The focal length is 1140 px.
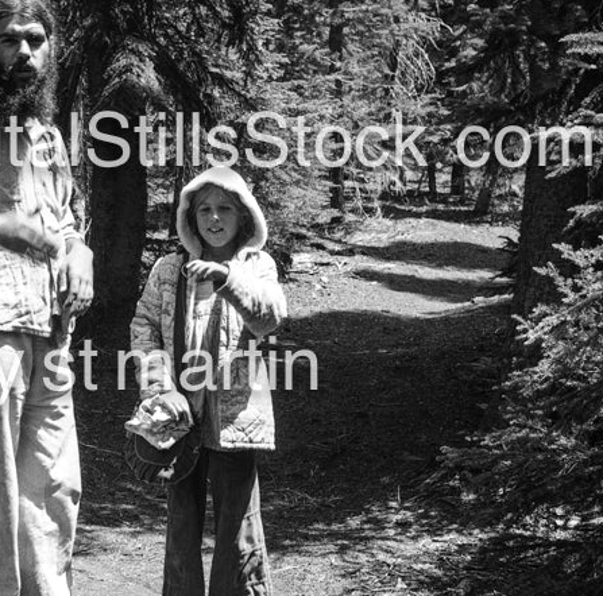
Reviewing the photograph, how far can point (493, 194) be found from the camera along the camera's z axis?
94.4ft

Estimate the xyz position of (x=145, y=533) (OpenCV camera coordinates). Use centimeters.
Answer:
(-106, 159, 764)

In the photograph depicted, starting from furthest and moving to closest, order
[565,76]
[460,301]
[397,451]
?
[460,301]
[397,451]
[565,76]

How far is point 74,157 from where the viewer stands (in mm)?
9566

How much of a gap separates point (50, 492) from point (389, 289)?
48.0ft

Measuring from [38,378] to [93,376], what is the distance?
691 cm

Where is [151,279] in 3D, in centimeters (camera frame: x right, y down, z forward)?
(-69, -8, 522)

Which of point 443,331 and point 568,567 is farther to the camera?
point 443,331

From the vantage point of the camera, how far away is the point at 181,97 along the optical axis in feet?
35.2

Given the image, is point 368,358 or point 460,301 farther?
point 460,301

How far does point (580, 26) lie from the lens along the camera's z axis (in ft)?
26.5

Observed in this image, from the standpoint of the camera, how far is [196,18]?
11.8 metres

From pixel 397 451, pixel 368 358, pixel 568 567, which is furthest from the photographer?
pixel 368 358

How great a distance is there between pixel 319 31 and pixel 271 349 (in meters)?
10.4

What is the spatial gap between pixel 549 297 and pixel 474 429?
70.1 inches

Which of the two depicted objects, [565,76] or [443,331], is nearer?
[565,76]

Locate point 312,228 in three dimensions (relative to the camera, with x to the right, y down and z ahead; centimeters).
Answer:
(21, -143, 2355)

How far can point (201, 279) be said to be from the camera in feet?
16.1

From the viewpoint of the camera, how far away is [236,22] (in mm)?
11885

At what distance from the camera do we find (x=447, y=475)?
28.3ft

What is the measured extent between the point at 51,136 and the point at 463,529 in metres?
3.98

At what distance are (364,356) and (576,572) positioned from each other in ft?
30.4

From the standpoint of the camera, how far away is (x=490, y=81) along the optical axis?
28.8 ft
